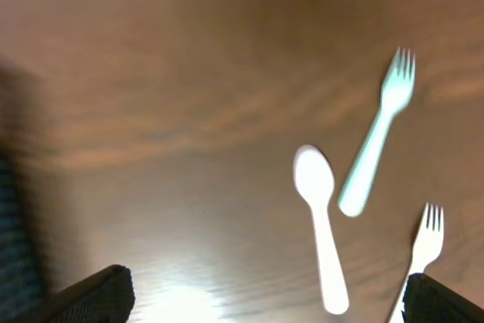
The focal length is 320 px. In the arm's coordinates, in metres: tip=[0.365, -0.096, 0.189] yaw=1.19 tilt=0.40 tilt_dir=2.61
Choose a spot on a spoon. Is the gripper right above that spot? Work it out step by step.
Spoon: pixel (321, 238)
Going straight down, the gripper lands at: (252, 207)
Gap right in the image ≈ 0.065 m
Gap up in the image ≈ -0.029 m
Image right, in the arm's axes = (cos(yaw), sin(yaw)) = (cos(1.19), sin(1.19)) = (0.372, 0.928)
Image up, in the arm's axes = (-sin(yaw), cos(yaw)) = (-0.928, 0.372)
Move = gap right · image right + gap up · image up = 0.065 · (0.372, 0.928) + (-0.029) · (-0.928, 0.372) = (0.051, 0.050) m
Target = tip + move = (0.365, -0.096) + (0.051, 0.050) = (0.416, -0.046) m
Length of the move = √(0.051² + 0.050²) = 0.071 m
Lined up (within 0.02 m)? 0.071 ≥ 0.02, so no
